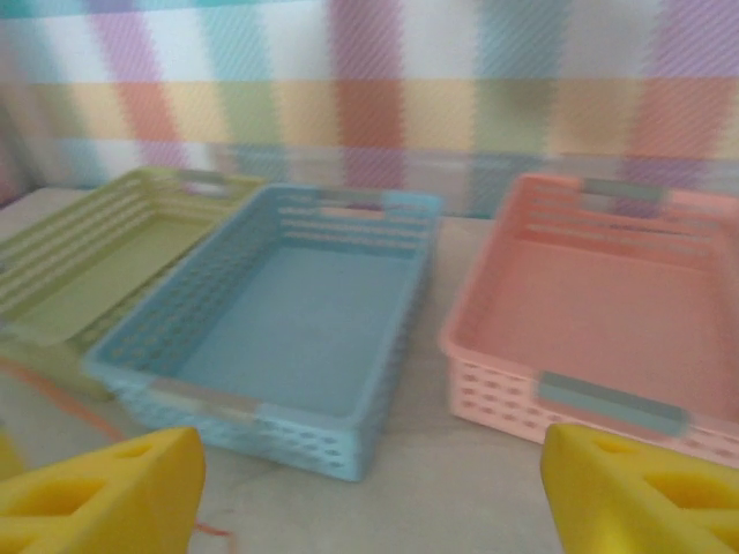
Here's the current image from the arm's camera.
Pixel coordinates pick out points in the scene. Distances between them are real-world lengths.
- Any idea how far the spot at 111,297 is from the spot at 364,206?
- 0.30 meters
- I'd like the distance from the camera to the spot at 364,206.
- 0.50 meters
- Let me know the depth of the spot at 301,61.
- 0.57 meters
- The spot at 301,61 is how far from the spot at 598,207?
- 0.39 meters
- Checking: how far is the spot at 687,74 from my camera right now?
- 0.46 meters
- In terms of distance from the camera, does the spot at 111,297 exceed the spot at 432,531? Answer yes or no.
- yes
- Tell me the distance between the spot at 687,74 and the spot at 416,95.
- 0.28 meters
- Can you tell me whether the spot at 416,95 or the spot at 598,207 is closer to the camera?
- the spot at 598,207
